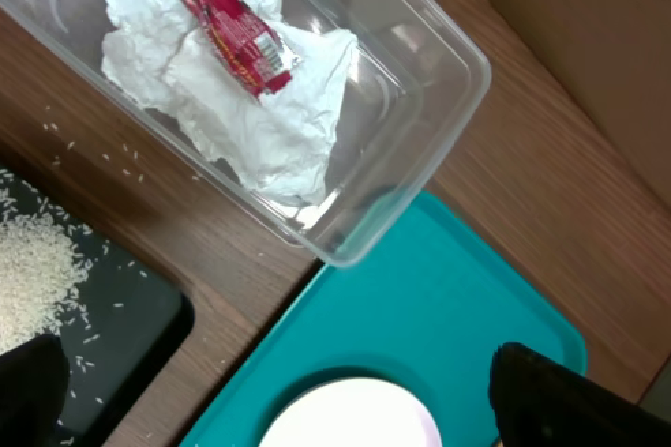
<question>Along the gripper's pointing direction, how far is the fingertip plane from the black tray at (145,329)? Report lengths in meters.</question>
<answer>0.219 meters</answer>
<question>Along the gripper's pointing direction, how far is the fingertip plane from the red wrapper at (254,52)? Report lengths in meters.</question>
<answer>0.291 meters</answer>
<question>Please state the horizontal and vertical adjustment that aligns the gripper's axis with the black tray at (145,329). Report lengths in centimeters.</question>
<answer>11.6 centimeters to the left, 19.0 centimeters down</answer>
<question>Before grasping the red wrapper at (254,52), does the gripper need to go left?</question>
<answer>Yes</answer>
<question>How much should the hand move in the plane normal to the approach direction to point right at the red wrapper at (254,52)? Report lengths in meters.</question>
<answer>0.021 meters to the left, 0.025 meters up</answer>
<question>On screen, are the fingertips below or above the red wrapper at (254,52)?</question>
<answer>Below</answer>
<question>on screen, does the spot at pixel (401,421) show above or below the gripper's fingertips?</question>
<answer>Below</answer>
